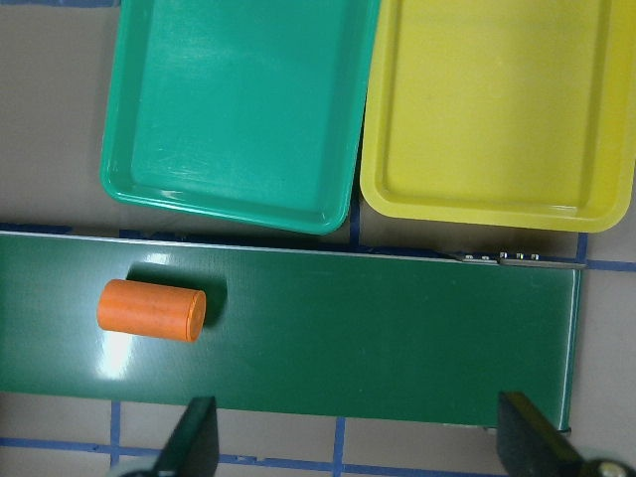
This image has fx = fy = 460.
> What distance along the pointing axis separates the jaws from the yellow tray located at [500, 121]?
about 32.7 cm
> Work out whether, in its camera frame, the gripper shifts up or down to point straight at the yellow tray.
up
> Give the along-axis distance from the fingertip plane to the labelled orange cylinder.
about 23.8 cm
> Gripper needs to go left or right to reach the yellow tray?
right
